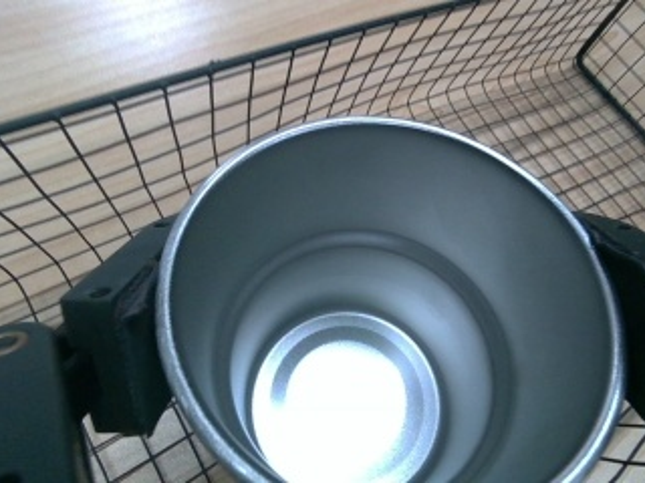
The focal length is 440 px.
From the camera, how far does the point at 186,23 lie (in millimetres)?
235

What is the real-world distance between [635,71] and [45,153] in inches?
13.48

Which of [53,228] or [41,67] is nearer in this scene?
[53,228]

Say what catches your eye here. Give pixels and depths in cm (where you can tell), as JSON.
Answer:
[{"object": "wooden table", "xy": [134, 51], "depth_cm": 22.2}, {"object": "metal cup", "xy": [385, 302]}, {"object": "wire basket", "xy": [637, 99]}]

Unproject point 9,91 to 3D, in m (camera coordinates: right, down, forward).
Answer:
(-0.138, -0.066, 0.203)

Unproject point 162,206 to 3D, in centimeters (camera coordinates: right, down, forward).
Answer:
(-6.6, -1.5, 18.8)

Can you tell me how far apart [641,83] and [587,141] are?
76 millimetres

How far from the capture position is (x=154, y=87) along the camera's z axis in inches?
4.50

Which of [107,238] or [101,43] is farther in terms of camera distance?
[101,43]

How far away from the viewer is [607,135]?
9.57 inches

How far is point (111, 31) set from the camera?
0.226 metres

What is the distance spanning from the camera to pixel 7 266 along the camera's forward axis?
169 millimetres

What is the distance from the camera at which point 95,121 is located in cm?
20.1

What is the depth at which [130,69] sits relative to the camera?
217mm

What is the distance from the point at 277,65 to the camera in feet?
0.753

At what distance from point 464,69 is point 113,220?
0.658 feet

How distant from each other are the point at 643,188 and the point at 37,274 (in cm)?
29.5
